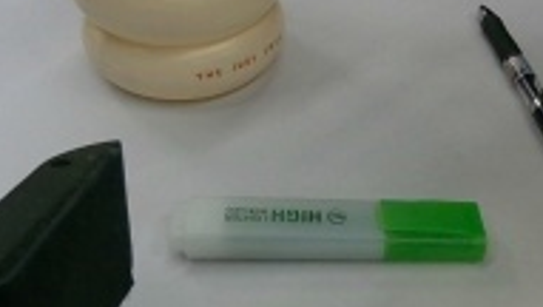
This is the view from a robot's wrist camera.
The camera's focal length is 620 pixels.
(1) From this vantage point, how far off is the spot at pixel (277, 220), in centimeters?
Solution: Around 24 centimeters
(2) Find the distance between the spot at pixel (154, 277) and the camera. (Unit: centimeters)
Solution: Around 23 centimeters
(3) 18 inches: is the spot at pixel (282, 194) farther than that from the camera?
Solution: No
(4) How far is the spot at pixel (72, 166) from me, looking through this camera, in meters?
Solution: Around 0.09 meters
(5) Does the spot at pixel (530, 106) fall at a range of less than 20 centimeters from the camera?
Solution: No
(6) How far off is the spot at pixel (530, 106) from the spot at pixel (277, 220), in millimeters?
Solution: Around 148 millimeters
